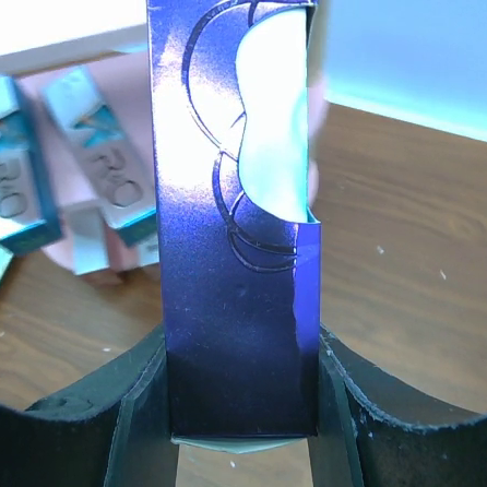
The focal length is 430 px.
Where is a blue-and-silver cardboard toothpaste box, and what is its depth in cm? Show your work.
Pixel: (104, 152)
Edges: (82, 168), (131, 143)
Size in the image = √((131 - 82)² + (168 - 143)²) = 55 px
True size ≈ 4.9 cm
Depth = focal length · true size / size in the image = 430 · 4.9 / 55 = 38.3 cm
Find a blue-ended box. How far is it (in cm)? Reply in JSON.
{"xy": [22, 221], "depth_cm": 36.4}
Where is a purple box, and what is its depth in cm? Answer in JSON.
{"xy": [240, 266], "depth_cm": 10.4}
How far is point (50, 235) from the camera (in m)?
0.38
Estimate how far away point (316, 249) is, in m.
0.10
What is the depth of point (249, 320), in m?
0.10
